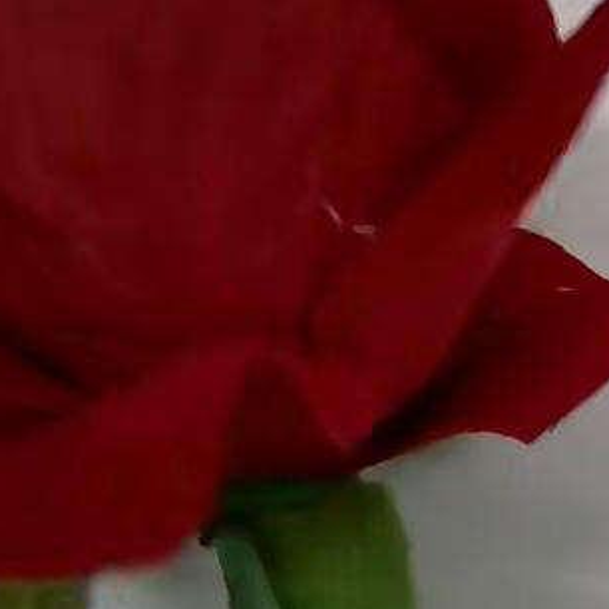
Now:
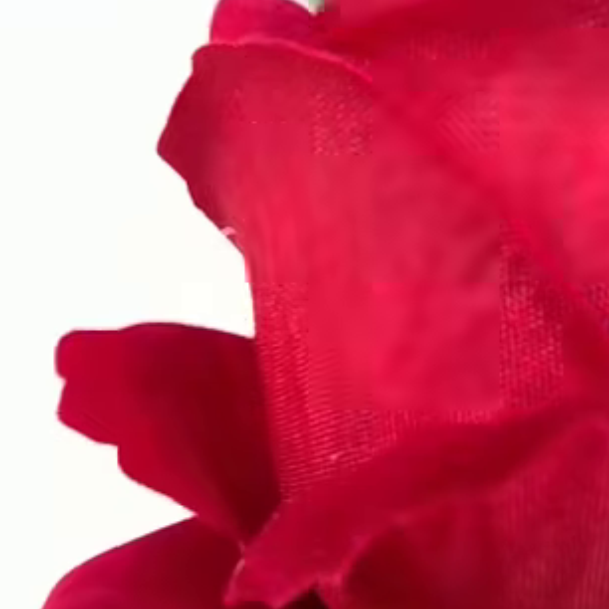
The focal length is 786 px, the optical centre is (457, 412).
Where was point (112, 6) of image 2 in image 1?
out of view
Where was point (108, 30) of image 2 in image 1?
out of view
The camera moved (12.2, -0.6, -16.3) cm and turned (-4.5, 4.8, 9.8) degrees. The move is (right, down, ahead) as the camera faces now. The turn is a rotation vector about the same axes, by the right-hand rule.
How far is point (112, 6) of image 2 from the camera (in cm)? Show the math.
Same point in image 1: out of view, so can't triangulate
Estimated depth ≈ 26.1 cm
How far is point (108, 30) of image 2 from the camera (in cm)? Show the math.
Same point in image 1: out of view, so can't triangulate
Estimated depth ≈ 26.1 cm
